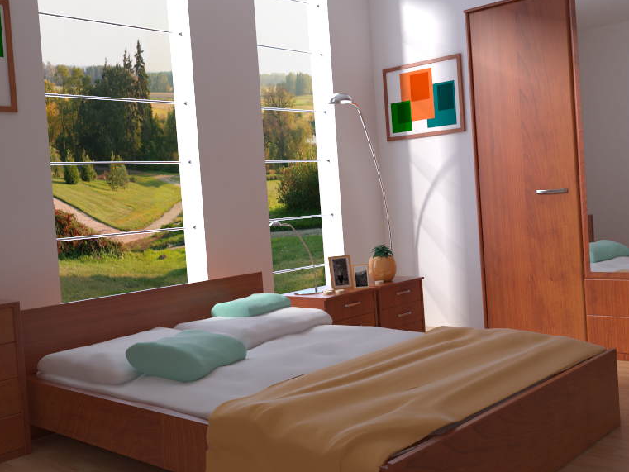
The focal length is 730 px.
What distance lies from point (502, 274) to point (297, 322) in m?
1.38

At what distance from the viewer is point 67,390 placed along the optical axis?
2.84 meters

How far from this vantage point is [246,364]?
2.88 metres

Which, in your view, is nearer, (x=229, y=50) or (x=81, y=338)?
(x=81, y=338)

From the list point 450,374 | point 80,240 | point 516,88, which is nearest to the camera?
point 450,374

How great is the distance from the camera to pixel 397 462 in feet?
5.86

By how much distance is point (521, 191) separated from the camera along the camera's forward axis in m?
4.11

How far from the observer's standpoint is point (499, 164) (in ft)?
13.8

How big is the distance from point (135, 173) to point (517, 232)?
11.0 feet

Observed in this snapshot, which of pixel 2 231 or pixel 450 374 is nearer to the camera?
pixel 450 374

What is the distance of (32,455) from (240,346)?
36.5 inches

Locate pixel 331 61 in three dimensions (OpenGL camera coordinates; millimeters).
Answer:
(119, 1194, -4995)

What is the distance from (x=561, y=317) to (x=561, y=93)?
47.9 inches

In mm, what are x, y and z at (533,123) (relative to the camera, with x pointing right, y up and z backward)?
(1212, 622, -4030)

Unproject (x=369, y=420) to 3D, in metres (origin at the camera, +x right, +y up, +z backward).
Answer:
(0.16, -0.52, -2.06)

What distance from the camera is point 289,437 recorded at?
2027mm

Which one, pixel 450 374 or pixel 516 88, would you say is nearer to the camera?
pixel 450 374

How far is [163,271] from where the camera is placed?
630cm

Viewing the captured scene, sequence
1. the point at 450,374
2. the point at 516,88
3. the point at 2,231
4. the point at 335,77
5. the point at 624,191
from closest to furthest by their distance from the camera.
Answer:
the point at 450,374 → the point at 2,231 → the point at 624,191 → the point at 516,88 → the point at 335,77

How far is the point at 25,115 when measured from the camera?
3413 millimetres

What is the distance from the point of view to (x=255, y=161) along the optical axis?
4.47 m

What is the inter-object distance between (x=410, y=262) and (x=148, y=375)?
280cm

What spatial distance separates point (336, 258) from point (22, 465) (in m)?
1.98
